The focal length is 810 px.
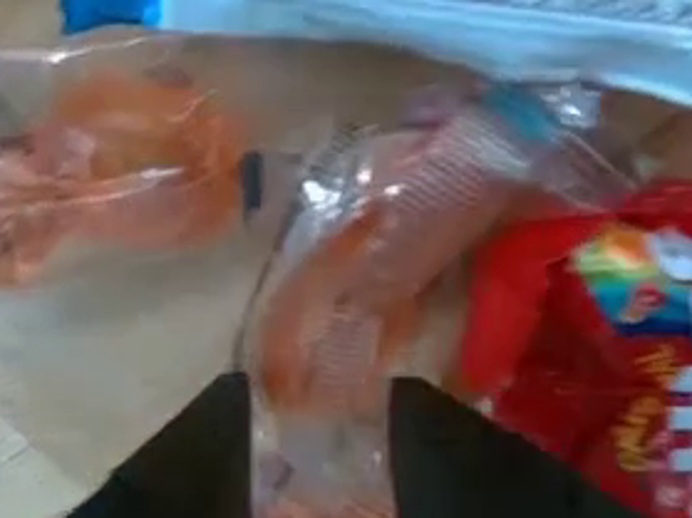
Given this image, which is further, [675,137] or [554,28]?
[675,137]

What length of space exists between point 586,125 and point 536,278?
0.062 ft

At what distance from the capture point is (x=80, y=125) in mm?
96

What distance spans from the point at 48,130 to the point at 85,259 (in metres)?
0.019

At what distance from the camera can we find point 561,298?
9.7 centimetres

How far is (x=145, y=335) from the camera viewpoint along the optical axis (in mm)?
117

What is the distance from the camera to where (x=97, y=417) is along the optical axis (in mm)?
123

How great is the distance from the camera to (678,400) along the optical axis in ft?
0.324

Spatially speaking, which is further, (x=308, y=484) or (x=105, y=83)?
(x=308, y=484)

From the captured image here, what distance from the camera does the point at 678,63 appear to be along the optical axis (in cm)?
9.1

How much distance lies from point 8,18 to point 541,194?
0.217ft

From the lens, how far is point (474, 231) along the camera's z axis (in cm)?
9.7

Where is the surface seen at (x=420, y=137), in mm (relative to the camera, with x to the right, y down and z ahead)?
(8, -14, 92)

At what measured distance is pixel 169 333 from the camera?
0.385 ft

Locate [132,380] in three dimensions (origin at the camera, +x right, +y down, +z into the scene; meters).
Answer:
(-0.033, 0.019, 0.120)

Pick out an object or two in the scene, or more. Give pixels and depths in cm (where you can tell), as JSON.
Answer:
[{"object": "clear-wrapped orange sweet", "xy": [323, 434]}, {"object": "red packet", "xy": [668, 363], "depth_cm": 9.8}]

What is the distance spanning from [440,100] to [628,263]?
1.12 inches
